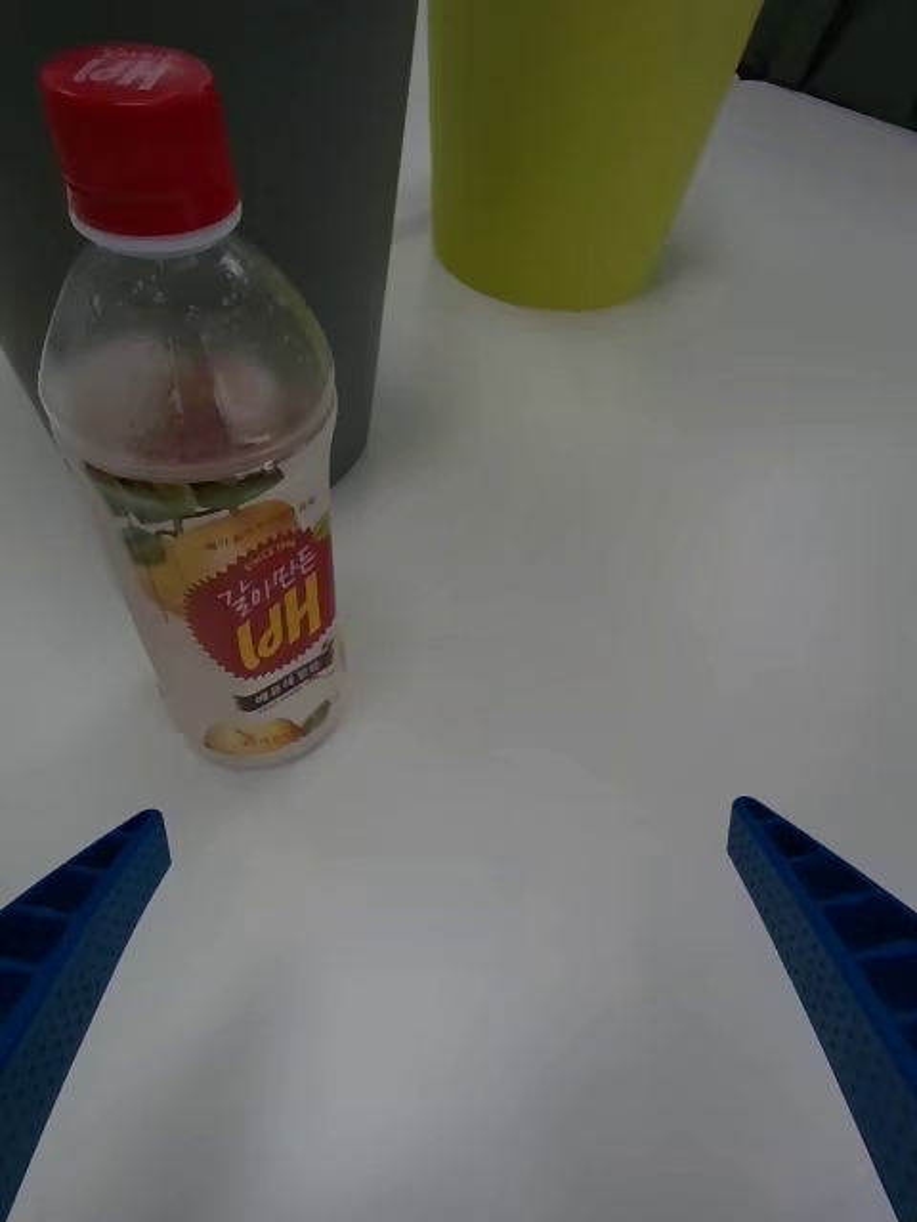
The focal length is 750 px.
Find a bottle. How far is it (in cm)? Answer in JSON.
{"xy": [203, 440], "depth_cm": 16.2}
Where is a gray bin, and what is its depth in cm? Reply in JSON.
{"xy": [323, 115], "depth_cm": 22.2}
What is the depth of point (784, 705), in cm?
32.5
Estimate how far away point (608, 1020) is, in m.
0.247
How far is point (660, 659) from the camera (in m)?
0.332
